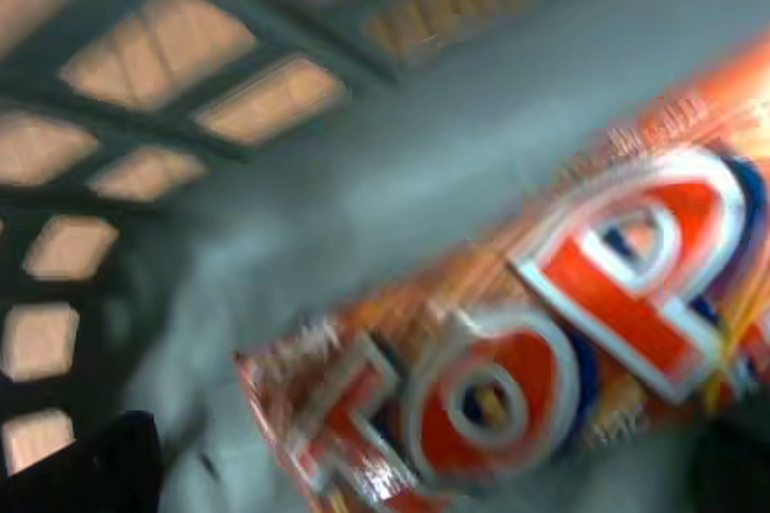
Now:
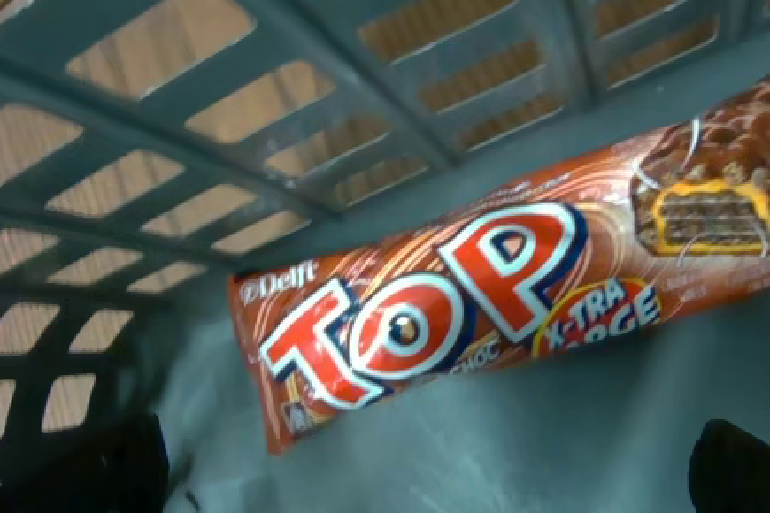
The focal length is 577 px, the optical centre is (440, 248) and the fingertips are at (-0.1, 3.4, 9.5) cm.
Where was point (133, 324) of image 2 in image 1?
[119, 242]
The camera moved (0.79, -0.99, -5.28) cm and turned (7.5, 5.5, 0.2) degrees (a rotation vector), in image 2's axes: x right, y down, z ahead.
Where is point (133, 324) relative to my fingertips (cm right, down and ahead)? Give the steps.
In image 1: (119, 242)
Lens distortion: small
Corrected for the turn = (119, 242) rotated by (-7.5, -5.5, -0.2) degrees = (39, 321)
Shift in x = 39 - 133 = -94 px
Pixels from centre = 39 - 440 = -401 px
Depth = (focal length · move right - pixels from centre · move ahead) / shift = (577 · 0.79 - (-401) · (-5.28)) / (-94) = (455.83 - 2117.28) / (-94) = -1661.45 / (-94) = 17.7 cm
Right of the camera = (x - centre x) · depth / focal length = (133 - 440) · 17.7 / 577 = -9.4 cm
Down from the camera = (y - centre y) · depth / focal length = (324 - 248) · 17.7 / 577 = 2.3 cm
From the fingertips = (right, down, depth) - fingertips = (-9.4, 2.3, 17.7) - (-0.1, 3.4, 9.5) = (-9.3, -1.1, 8.2) cm
Between the fingers? no
